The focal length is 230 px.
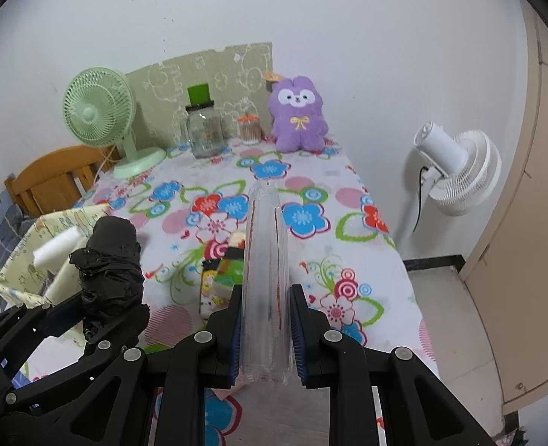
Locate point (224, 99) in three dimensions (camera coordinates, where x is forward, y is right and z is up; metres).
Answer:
(0.596, -0.141, 0.361)

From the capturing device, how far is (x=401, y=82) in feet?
1.758

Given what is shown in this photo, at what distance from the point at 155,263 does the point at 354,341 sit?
0.967 feet

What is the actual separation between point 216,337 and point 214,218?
0.298m

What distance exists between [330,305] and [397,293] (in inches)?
3.29

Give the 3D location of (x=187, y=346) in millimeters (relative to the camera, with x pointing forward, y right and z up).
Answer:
(69, -30, -43)

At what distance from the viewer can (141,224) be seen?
14.39 inches

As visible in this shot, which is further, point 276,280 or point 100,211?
point 100,211

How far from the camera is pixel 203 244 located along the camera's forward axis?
1.037ft

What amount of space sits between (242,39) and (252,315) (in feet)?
2.200

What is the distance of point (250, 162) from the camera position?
1.690 ft

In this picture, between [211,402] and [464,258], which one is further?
[464,258]

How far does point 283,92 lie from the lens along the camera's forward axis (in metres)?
0.523

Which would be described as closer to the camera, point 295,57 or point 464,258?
point 295,57

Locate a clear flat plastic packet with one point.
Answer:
(266, 277)

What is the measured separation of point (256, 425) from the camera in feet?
0.456

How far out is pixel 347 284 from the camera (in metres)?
0.251

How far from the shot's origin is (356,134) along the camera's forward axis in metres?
0.661
